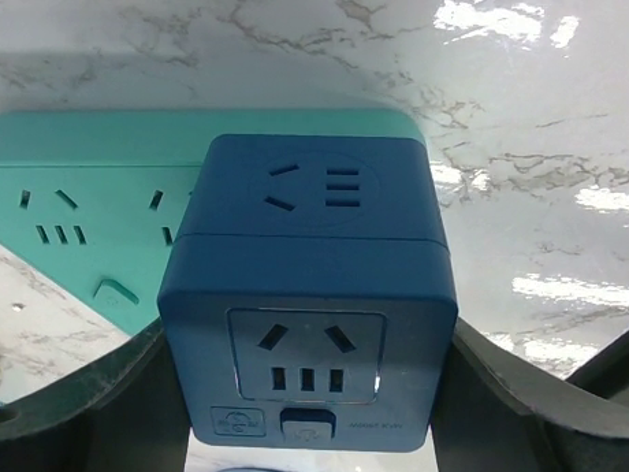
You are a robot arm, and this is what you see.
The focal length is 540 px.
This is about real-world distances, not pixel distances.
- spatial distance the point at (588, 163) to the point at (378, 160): 9.3 cm
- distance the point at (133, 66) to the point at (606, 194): 16.9 cm
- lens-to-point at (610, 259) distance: 22.3 cm
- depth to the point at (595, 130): 17.2 cm
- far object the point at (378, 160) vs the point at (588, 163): the point at (588, 163)
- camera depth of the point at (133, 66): 16.4 cm
